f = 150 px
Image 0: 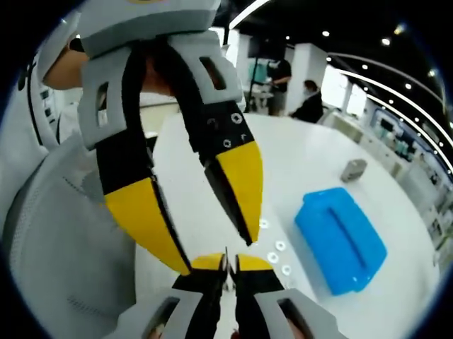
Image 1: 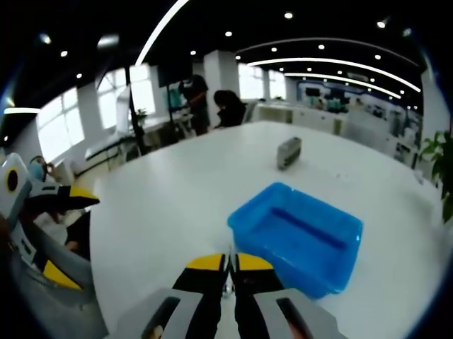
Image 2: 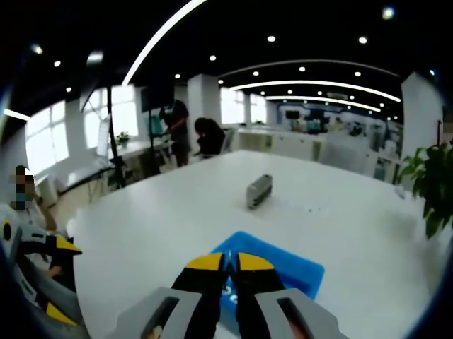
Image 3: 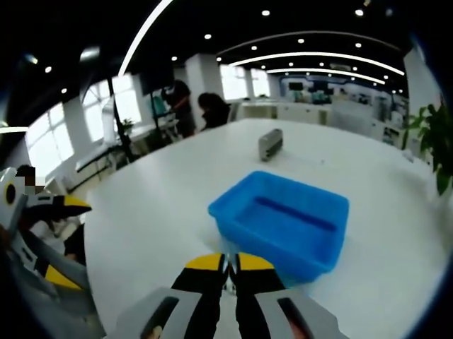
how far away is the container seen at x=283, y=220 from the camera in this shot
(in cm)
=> 22.3 cm
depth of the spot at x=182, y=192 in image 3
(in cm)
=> 33.6 cm
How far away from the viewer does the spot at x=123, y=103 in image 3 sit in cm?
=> 272.3 cm
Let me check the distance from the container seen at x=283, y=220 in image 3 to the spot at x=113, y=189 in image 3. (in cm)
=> 52.0 cm
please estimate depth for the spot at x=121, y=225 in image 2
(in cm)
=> 33.8 cm
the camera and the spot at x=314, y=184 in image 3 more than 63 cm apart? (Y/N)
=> N
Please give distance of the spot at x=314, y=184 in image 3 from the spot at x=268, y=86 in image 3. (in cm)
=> 622.1 cm
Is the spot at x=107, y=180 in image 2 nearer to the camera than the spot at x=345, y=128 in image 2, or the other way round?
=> the spot at x=107, y=180 in image 2
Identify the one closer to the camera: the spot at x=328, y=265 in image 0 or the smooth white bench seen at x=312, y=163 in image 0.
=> the spot at x=328, y=265 in image 0
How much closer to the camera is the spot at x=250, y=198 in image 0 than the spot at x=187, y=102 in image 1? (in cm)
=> 193.3 cm
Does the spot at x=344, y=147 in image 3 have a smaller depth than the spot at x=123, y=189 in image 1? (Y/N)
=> N
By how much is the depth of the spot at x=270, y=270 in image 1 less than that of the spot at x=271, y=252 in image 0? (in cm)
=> 10.8 cm
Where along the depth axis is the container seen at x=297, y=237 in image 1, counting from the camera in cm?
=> 20.9 cm
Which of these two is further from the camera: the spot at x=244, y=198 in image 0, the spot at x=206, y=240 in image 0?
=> the spot at x=206, y=240 in image 0
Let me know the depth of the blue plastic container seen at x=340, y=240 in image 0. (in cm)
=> 19.4 cm
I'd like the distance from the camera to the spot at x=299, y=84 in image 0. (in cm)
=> 274.8 cm
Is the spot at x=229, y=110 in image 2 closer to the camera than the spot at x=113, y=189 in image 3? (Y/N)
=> N
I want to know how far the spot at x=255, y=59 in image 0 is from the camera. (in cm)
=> 125.0 cm
